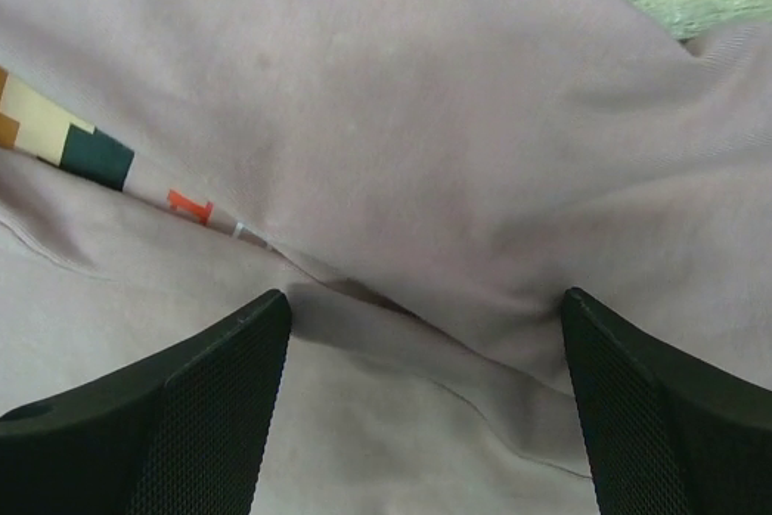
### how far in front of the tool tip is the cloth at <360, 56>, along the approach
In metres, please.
0.044 m

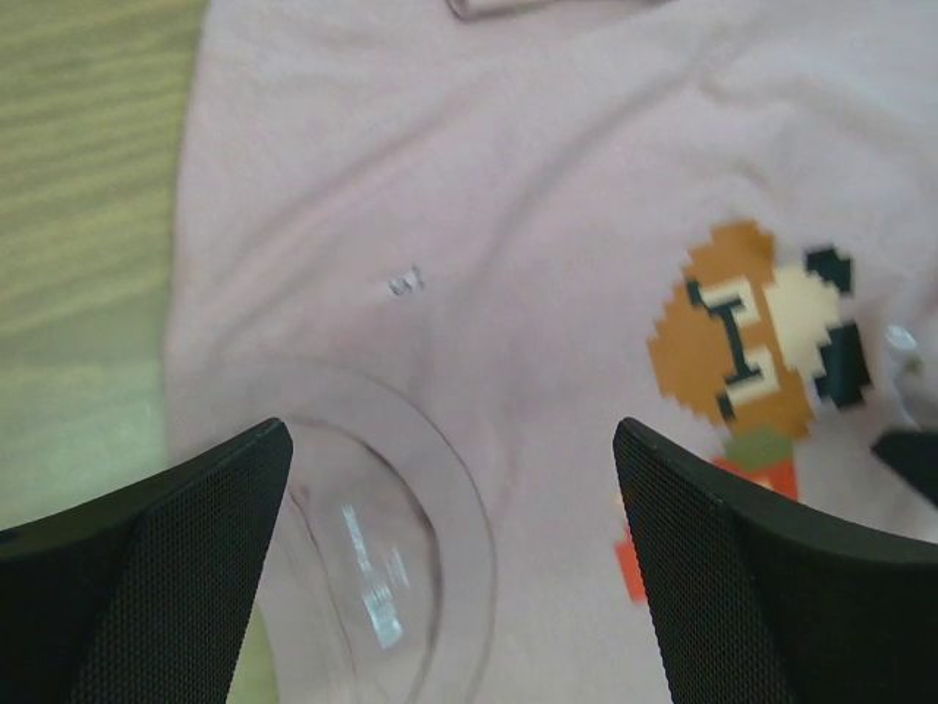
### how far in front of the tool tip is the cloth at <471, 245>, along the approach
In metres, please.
0.106 m

